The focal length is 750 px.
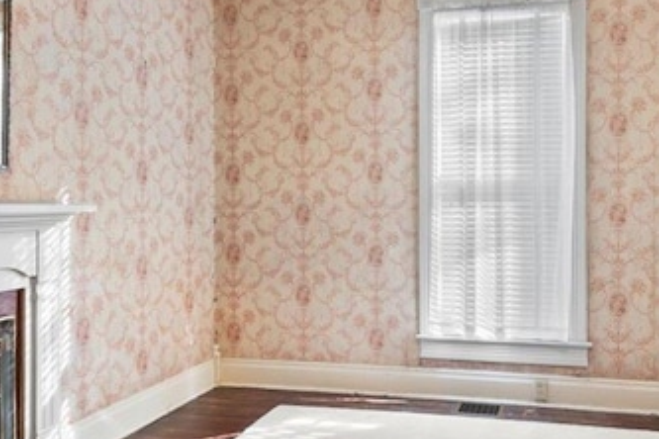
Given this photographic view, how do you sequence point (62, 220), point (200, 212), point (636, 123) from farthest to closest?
1. point (200, 212)
2. point (636, 123)
3. point (62, 220)

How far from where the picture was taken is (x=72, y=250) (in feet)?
11.4

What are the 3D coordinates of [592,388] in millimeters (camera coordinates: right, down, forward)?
(1446, 927, 4025)

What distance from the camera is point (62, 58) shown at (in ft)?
11.2

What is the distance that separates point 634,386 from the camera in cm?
395

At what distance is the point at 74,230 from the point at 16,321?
485 mm

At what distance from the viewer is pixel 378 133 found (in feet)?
14.4

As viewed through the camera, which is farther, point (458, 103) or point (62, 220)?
point (458, 103)

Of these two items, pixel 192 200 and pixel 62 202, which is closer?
pixel 62 202

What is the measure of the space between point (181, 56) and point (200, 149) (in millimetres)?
566

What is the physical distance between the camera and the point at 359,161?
4435 millimetres

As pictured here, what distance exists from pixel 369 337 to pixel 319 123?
1308 mm

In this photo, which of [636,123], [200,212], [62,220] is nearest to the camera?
[62,220]

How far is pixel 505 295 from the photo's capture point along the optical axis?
13.6ft

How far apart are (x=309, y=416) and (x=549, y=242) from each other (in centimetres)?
159

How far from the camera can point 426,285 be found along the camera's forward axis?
431 cm

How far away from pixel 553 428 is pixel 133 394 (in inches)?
83.3

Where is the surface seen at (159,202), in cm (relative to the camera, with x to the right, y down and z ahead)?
(-91, -10, 417)

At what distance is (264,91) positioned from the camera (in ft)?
15.2

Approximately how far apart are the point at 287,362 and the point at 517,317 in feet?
4.68

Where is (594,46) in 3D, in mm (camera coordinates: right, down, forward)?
(1458, -952, 3970)

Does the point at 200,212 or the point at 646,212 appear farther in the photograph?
the point at 200,212

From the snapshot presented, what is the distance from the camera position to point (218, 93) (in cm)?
472
